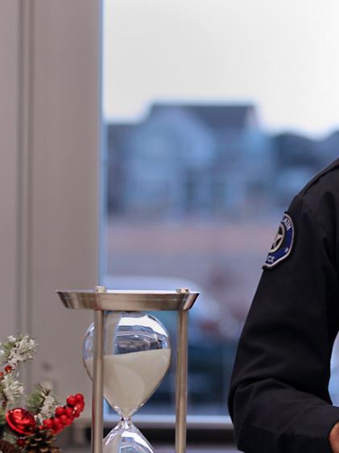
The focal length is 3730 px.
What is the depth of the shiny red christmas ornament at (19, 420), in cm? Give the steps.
Edges: (6, 422), (36, 422)
True span ≈ 4.0 cm
Span in pixels = 36 − 6 = 30 px
Distance = focal length × true span / span in pixels = 3730 × 4.0 / 30 = 497.3 cm
